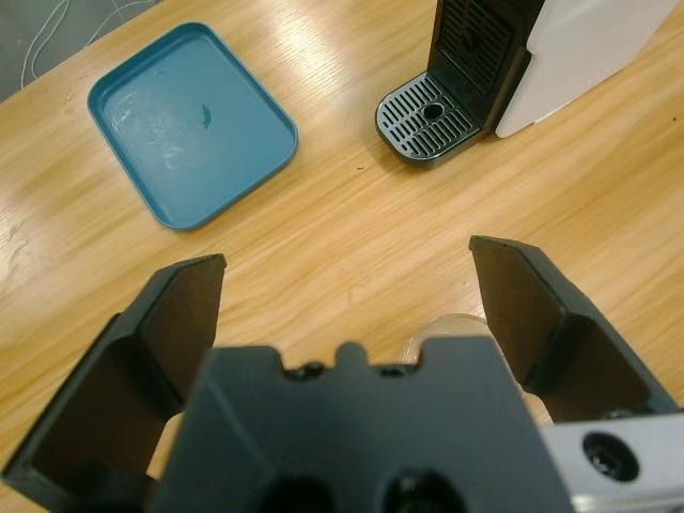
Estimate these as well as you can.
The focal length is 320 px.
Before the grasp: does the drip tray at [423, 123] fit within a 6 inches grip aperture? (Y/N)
Y.
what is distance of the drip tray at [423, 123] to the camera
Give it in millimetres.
300 millimetres, roughly.
